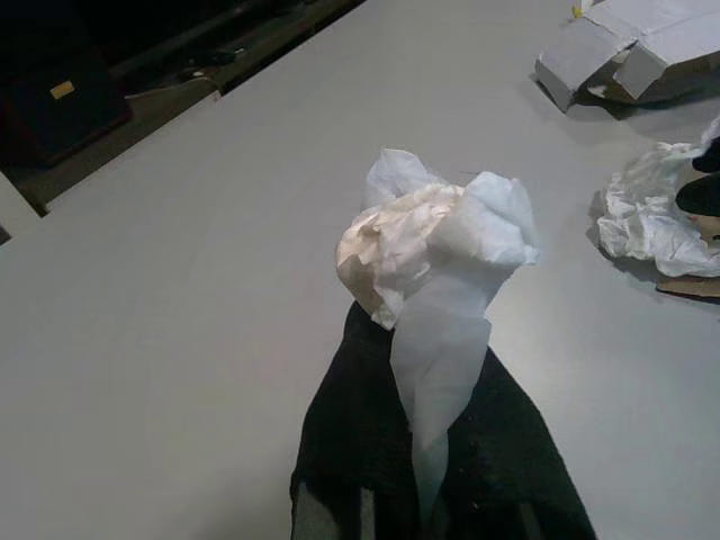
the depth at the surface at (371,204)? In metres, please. 0.084 m
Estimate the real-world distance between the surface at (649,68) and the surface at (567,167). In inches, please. 3.5 in
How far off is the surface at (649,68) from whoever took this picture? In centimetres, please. 31.2 cm
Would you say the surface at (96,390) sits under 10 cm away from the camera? no
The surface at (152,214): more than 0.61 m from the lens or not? no
